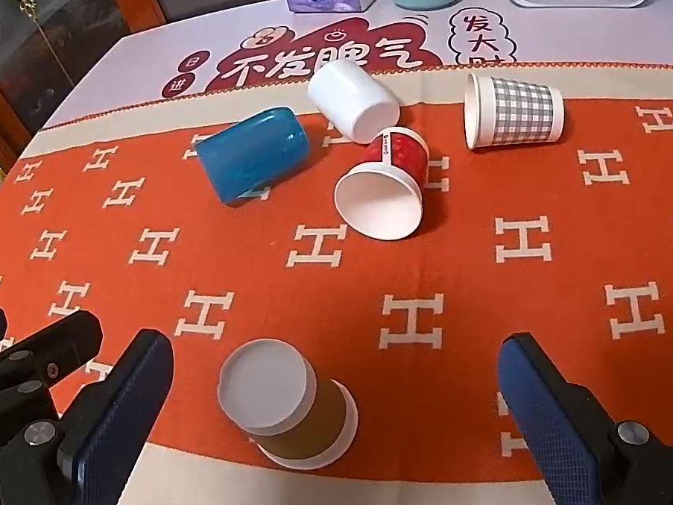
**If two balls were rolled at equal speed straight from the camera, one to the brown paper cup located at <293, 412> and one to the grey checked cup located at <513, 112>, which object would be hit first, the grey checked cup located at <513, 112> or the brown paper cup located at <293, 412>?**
The brown paper cup.

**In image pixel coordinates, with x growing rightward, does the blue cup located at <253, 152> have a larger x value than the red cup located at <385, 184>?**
No.

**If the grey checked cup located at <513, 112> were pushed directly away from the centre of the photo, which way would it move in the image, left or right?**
Right.

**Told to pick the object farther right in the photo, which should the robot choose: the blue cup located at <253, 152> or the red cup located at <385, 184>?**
The red cup.

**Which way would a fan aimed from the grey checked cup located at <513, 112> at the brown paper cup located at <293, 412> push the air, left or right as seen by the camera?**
Left.

